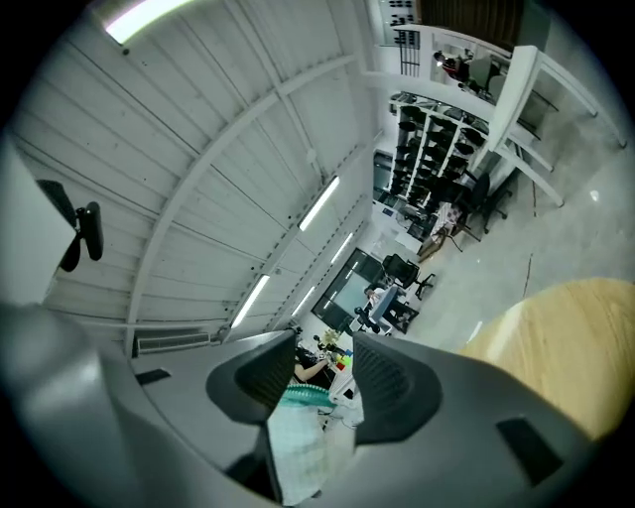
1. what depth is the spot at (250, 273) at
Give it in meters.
2.696 meters.
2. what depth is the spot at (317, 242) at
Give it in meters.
4.111 meters.
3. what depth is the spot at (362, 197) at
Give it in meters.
4.557 meters.
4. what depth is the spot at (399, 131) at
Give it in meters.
1.743 meters.
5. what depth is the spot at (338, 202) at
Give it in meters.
3.821 meters.
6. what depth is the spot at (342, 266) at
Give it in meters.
5.213 meters.
